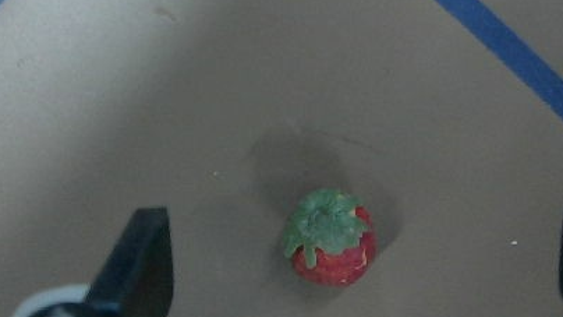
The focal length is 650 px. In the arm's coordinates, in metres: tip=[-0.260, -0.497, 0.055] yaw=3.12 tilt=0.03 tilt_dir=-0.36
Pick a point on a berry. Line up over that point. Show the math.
Berry: pixel (329, 239)
Spot straight below the gripper: (359, 136)
Gap right in the picture ~ -0.010 m
Gap up in the picture ~ -0.031 m
Picture right, in the arm's axes = (cos(yaw), sin(yaw)) = (cos(3.12), sin(3.12)) = (-1.000, 0.022)
Picture up, in the arm's axes = (-sin(yaw), cos(yaw)) = (-0.022, -1.000)
Move = gap right * picture right + gap up * picture up = -0.010 * (-1.000, 0.022) + (-0.031) * (-0.022, -1.000) = (0.011, 0.031) m
Target = tip + move = (-0.260, -0.497) + (0.011, 0.031) = (-0.249, -0.466) m
Length of the move = sqrt(0.011**2 + 0.031**2) = 0.033 m
Lined up before moving (within 0.02 m)? 0.033 >= 0.02, so no
